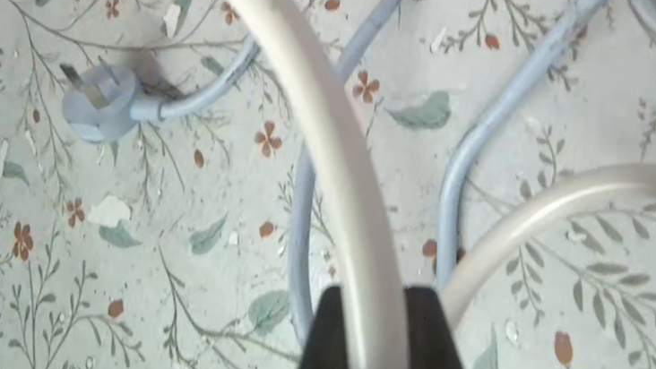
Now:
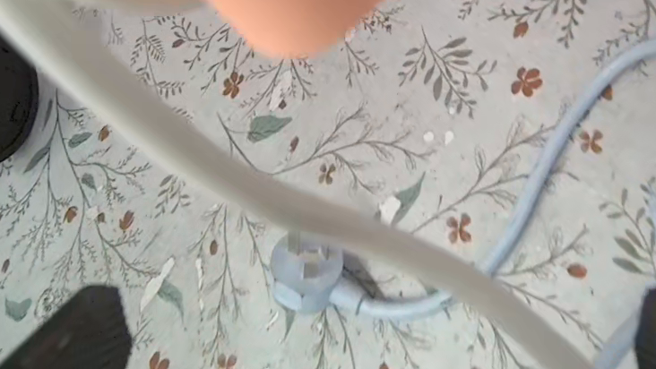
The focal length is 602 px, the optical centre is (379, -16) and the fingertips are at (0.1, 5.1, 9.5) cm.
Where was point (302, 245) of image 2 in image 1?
[87, 83]
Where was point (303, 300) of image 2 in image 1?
[101, 129]
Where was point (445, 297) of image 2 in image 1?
[231, 73]
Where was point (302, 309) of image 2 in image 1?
[110, 136]
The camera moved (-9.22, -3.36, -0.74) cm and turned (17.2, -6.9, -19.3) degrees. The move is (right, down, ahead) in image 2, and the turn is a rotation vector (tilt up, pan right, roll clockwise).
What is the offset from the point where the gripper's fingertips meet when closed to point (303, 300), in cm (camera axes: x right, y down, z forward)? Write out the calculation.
In image 1: (101, 129)
Lens distortion: small
Without the rotation = (101, 129) rotated by (-17.2, 6.9, 19.3) degrees = (98, 225)
Disparity in x = 98 - 303 = -205 px
Pixels from centre = 98 - 379 = -281 px
Depth = (focal length * move right - pixels from centre * move ahead) / disparity = (602 * (-9.22) - (-281) * (-0.74)) / (-205) = (-5550.44 - 207.94) / (-205) = -5758.38 / (-205) = 28.1 cm
Right of the camera ~ -3.6 cm
Down from the camera ~ 13.8 cm
Offset = (right, down, depth) - fingertips = (-3.6, 13.8, 28.1) - (0.1, 5.1, 9.5) = (-3.7, 8.7, 18.6) cm
Would closing now pinch that exact spot? no
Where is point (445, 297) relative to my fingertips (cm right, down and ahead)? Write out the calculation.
In image 1: (231, 73)
Lens distortion: small
Without the rotation = (231, 73) rotated by (-17.2, 6.9, 19.3) degrees = (243, 217)
Disparity in x = 243 - 445 = -202 px
Pixels from centre = 243 - 379 = -136 px
Depth = (focal length * move right - pixels from centre * move ahead) / disparity = (602 * (-9.22) - (-136) * (-0.74)) / (-202) = (-5550.44 - 100.64) / (-202) = -5651.08 / (-202) = 28.0 cm
Right of the camera ~ 3.1 cm
Down from the camera ~ 13.6 cm
Offset = (right, down, depth) - fingertips = (3.1, 13.6, 28.0) - (0.1, 5.1, 9.5) = (3.0, 8.5, 18.5) cm
Would closing now pinch that exact spot? no
